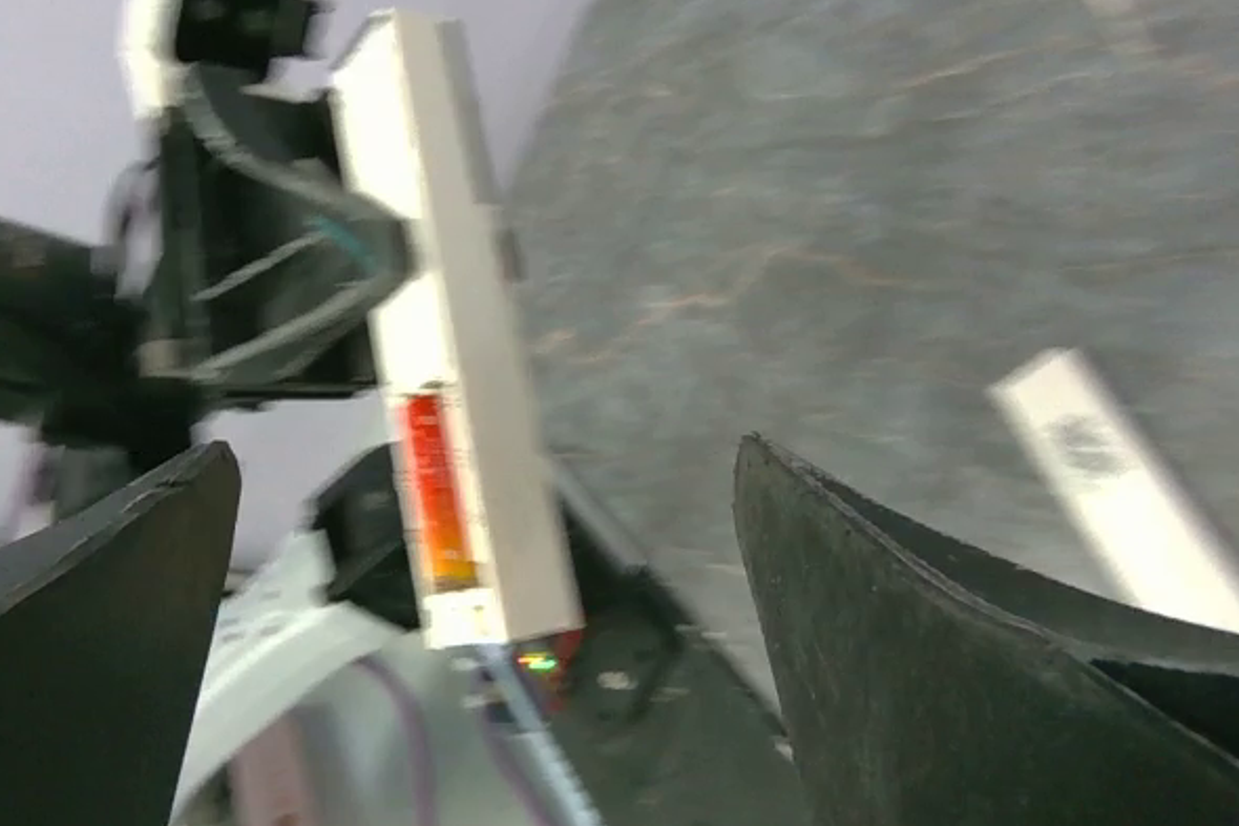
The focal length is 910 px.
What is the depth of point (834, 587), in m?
0.105
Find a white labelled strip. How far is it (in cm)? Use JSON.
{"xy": [1160, 547], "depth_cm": 28.6}
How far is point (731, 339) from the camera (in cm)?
46.4
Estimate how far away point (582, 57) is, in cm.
64.5
